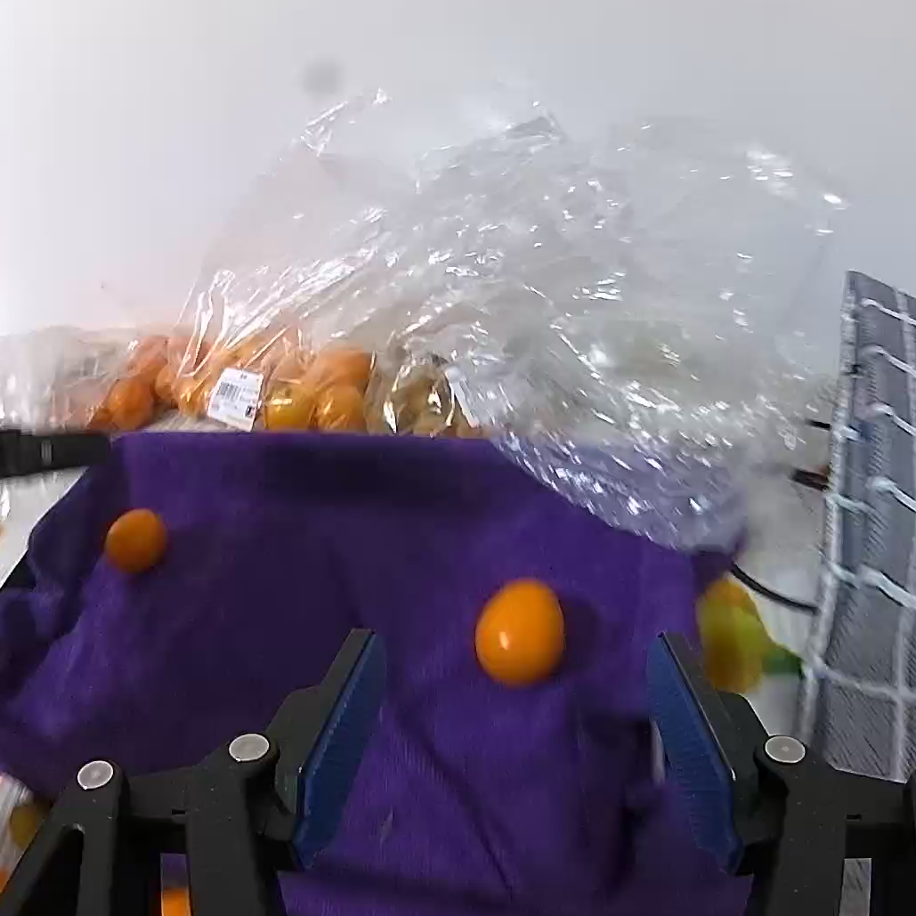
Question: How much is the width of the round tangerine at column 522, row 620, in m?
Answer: approximately 0.032 m

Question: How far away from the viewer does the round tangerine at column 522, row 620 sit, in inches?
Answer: approximately 7.4 in

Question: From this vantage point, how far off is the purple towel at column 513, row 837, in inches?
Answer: approximately 6.0 in

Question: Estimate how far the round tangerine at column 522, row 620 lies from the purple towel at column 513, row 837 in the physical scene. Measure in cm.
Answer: approximately 7.5 cm

